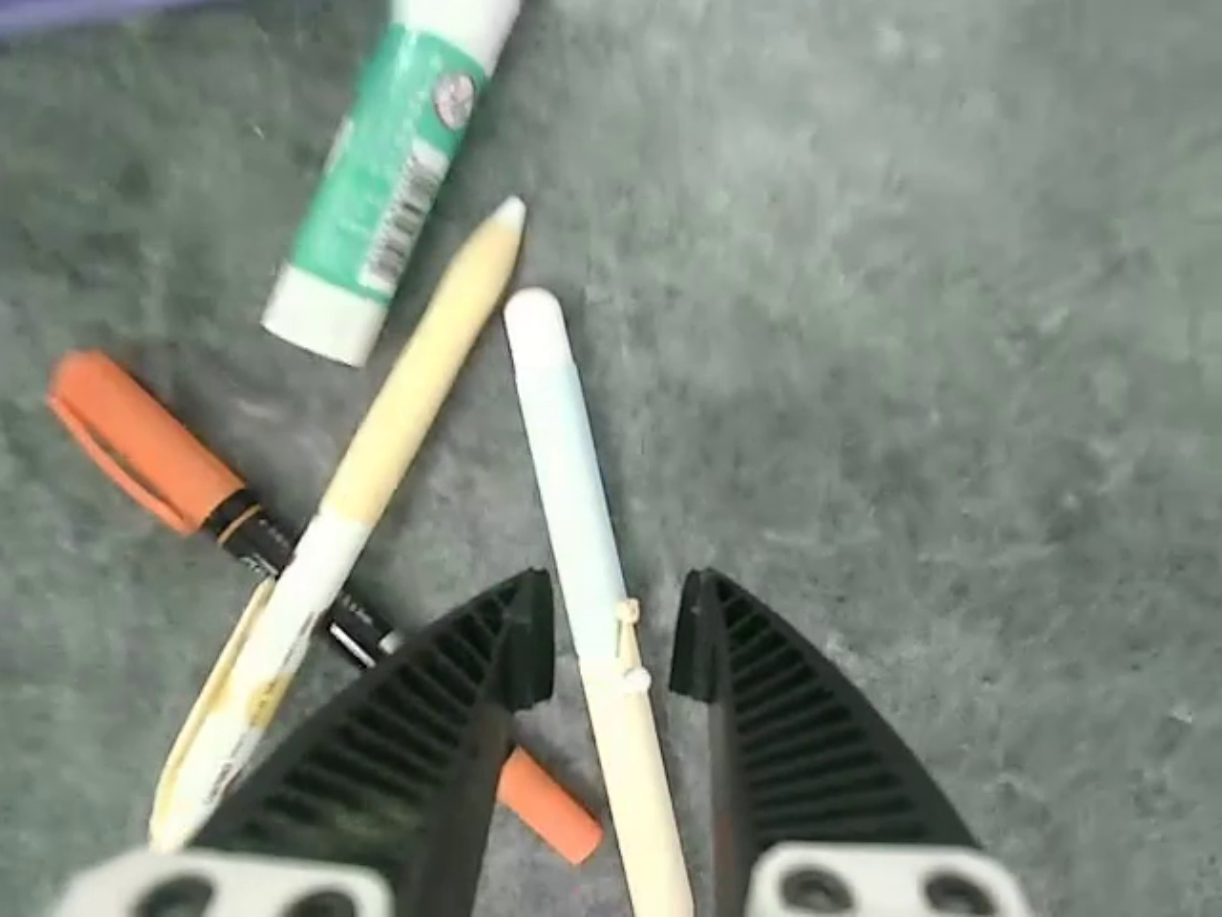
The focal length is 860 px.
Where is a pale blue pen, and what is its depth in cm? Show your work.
Pixel: (573, 497)
Edge pixels: (567, 611), (628, 598)
Size in pixels = sqrt((628 - 567)**2 + (611 - 598)**2) = 62 px
True size ~ 1.2 cm
Depth = focal length * true size / size in pixels = 860 * 1.2 / 62 = 16.6 cm
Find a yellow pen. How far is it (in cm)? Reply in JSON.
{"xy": [390, 449], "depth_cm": 15.8}
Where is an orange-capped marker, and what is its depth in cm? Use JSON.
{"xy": [144, 442], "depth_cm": 16.1}
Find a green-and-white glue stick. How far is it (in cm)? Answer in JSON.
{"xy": [390, 180], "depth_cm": 15.1}
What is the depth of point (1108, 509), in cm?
16.5
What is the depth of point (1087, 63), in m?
0.162
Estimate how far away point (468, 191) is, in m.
0.167
